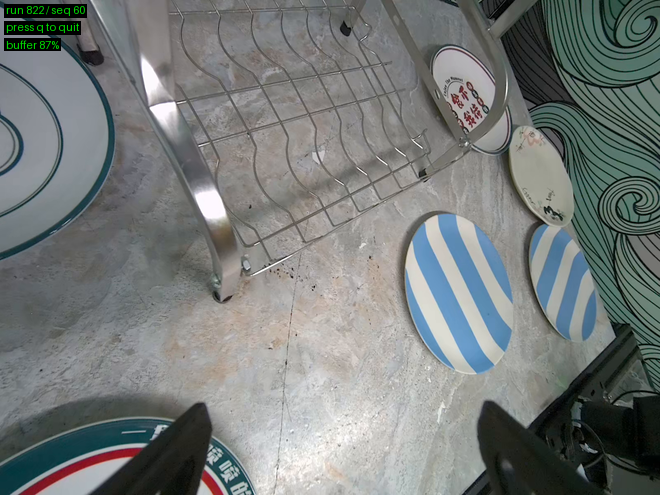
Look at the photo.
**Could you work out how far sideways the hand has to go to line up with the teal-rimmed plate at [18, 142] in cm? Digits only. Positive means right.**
-23.8

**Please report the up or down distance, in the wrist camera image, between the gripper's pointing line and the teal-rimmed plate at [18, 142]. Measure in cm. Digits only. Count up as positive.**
+6.5

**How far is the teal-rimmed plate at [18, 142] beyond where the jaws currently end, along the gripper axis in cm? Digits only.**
15.9

